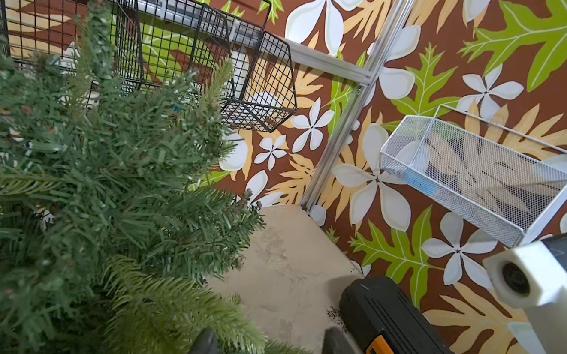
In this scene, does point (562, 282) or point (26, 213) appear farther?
point (562, 282)

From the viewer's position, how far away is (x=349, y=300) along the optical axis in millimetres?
564

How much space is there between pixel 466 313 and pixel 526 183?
0.274m

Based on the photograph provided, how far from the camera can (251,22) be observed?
50.9 centimetres

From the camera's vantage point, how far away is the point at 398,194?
72.5 centimetres

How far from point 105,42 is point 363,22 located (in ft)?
2.104

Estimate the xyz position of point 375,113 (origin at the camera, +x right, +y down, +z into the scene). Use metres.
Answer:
(0.239, -0.154, 0.767)

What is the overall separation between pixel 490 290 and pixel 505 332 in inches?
2.90

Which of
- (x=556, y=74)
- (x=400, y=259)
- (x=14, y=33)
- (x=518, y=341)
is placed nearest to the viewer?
(x=14, y=33)

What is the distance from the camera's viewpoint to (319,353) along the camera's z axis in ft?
1.622

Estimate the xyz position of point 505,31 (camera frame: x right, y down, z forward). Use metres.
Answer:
(0.413, -0.254, 0.562)

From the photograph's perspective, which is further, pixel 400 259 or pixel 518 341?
pixel 400 259

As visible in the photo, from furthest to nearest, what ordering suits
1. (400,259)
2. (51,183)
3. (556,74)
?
(400,259) > (556,74) > (51,183)

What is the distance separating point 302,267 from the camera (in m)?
0.657

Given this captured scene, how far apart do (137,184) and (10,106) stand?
0.063 metres

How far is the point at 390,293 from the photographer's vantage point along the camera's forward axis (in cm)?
58.9

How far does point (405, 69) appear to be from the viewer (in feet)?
2.321

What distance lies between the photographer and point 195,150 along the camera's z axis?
161 millimetres

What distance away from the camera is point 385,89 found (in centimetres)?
74.6

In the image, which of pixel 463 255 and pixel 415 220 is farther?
pixel 415 220

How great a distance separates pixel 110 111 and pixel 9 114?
41 mm

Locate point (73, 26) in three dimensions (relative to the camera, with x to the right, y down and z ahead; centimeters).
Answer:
(-27.7, -18.6, 36.9)

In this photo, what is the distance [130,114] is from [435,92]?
26.24 inches
